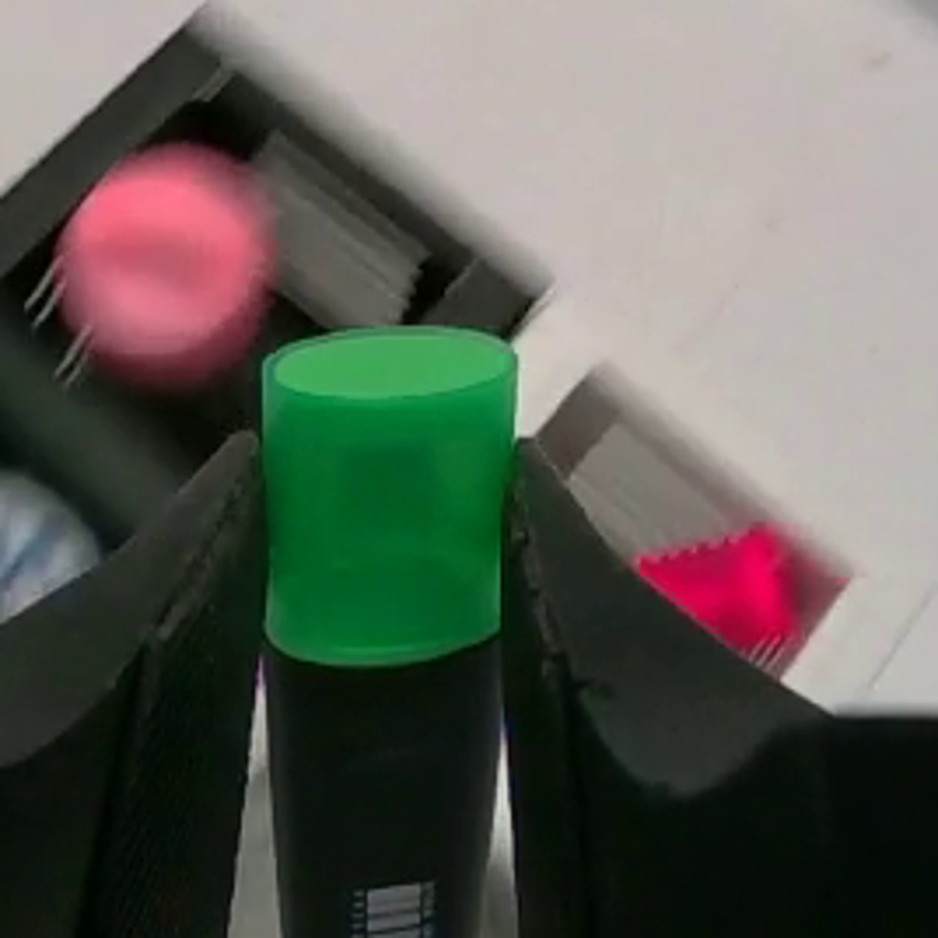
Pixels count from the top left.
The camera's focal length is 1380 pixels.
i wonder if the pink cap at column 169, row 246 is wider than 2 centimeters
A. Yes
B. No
A
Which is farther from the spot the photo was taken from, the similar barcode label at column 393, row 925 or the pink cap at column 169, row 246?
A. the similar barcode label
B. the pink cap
B
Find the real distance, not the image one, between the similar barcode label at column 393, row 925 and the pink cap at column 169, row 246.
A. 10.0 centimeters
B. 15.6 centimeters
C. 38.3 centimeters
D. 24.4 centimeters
B
